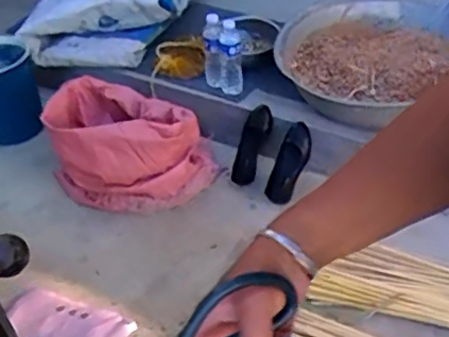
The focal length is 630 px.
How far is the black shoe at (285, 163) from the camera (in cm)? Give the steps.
Edge pixels: (306, 125), (272, 202)
Real span parallel to the image plane: about 23.3 cm
Apparent span = sqrt((306 - 272)^2 + (202 - 125)^2) = 84 px
Distance = focal length * real span / apparent span = 630 * 23.3 / 84 = 174.8 cm
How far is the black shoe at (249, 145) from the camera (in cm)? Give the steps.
Edge pixels: (266, 105), (237, 184)
Real span parallel to the image plane: about 23.6 cm
Apparent span = sqrt((266 - 237)^2 + (184 - 105)^2) = 84 px
Distance = focal length * real span / apparent span = 630 * 23.6 / 84 = 177.0 cm
